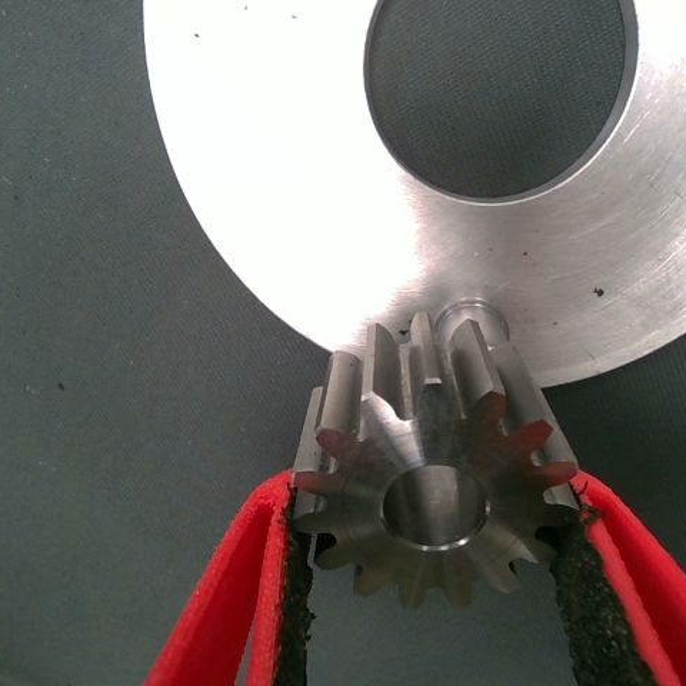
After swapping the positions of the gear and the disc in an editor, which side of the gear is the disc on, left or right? left
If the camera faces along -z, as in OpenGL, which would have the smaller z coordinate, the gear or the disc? the disc
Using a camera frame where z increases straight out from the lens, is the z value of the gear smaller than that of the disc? yes
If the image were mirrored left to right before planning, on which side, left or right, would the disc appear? left
